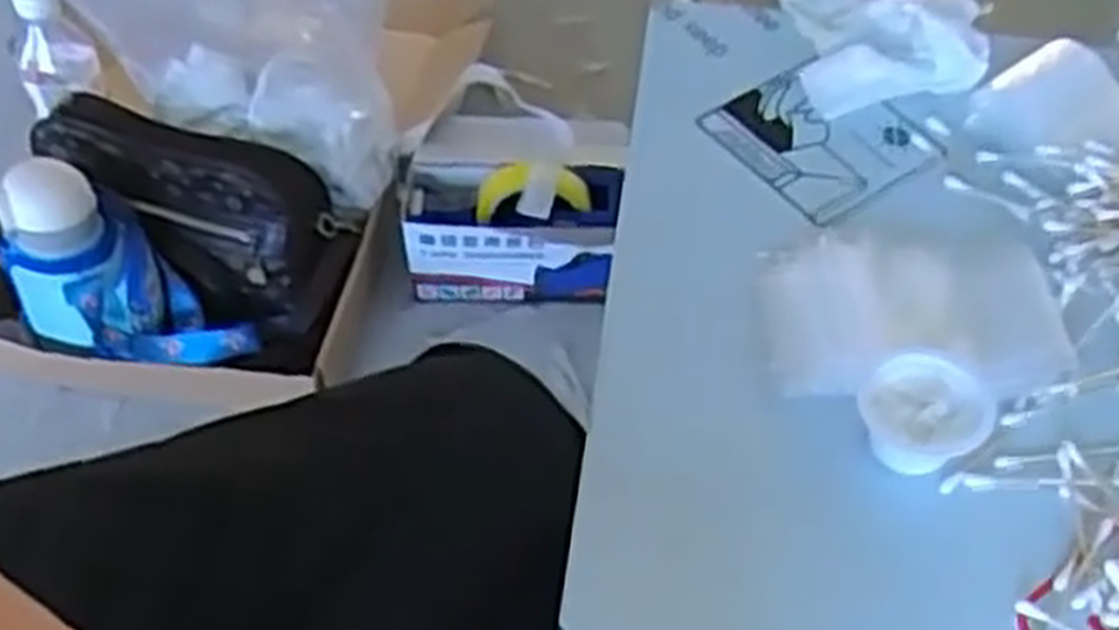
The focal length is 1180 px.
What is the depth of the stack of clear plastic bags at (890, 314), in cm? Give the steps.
Edges: (759, 316), (1064, 322)
Physical size ~ 13.3 cm
Apparent size = sqrt((1064 - 759)**2 + (322 - 316)**2) = 305 px
Distance = focal length * physical size / apparent size = 1180 * 13.3 / 305 = 51.5 cm
